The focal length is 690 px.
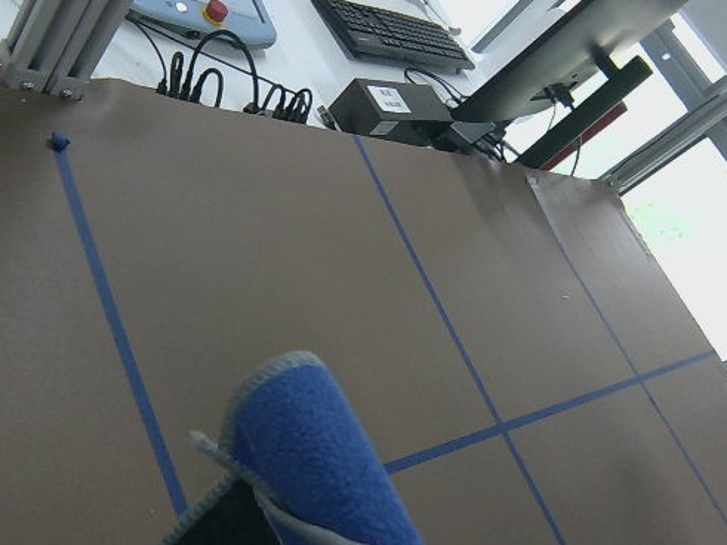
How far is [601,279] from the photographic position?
1.163m

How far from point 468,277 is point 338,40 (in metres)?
0.585

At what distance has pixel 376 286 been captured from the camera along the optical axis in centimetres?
73.0

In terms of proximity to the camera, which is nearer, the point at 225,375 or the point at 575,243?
the point at 225,375

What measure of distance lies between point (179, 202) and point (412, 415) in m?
0.291

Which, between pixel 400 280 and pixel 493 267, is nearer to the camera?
pixel 400 280

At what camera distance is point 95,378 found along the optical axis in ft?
1.493

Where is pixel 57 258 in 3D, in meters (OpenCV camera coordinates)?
(-0.221, -0.010, 0.488)

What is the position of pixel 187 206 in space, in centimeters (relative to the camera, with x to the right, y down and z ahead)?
(-15.6, -5.8, 60.7)

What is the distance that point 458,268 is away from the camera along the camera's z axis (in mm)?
867

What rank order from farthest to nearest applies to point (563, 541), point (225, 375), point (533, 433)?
point (533, 433), point (563, 541), point (225, 375)

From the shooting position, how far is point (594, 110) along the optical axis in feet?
3.902

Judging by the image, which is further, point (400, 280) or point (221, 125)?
point (400, 280)

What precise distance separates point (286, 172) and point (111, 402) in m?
0.354

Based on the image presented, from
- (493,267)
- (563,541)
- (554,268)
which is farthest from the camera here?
(554,268)

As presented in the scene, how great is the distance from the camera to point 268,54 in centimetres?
104.9

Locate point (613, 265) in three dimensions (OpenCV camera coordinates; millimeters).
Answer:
(440, -11, 1236)

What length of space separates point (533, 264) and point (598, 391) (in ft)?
0.671

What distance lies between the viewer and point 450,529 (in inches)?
23.57

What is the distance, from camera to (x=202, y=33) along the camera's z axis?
918 millimetres

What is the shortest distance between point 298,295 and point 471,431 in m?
0.229

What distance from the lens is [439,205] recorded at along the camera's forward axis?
92.4cm

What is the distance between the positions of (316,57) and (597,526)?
2.690 ft
